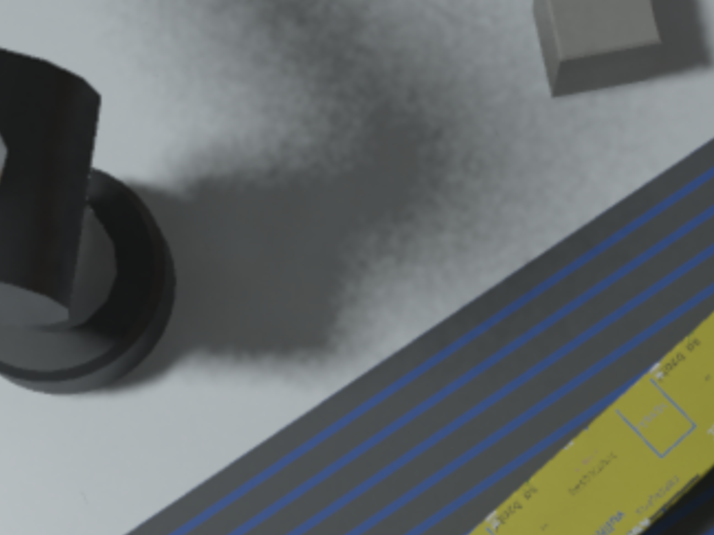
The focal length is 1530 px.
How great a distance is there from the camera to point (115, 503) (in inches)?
25.01

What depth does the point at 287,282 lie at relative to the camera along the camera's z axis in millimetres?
658

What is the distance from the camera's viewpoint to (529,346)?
645mm

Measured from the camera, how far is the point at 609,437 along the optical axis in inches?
23.41

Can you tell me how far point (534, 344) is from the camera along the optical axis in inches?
25.40

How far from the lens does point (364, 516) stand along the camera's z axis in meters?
0.63

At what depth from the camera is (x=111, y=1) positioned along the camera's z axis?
69.6 centimetres

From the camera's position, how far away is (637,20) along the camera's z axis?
63.8 centimetres

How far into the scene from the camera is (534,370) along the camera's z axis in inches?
25.28
